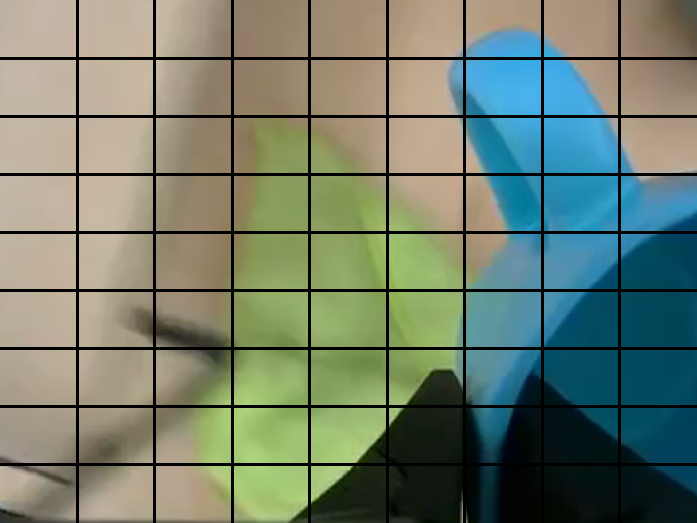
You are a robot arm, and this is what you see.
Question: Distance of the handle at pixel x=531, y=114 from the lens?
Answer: 9.2 cm

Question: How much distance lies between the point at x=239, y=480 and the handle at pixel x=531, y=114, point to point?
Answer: 26.3 cm

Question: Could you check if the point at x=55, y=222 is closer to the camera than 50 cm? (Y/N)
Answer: Y

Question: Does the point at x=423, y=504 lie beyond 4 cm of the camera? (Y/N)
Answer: Y

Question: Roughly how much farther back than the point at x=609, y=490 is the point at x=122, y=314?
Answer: 26.2 cm

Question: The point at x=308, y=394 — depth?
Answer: 30.2 cm

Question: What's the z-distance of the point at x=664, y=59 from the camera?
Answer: 28.8 cm

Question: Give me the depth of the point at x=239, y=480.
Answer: 30.7 cm

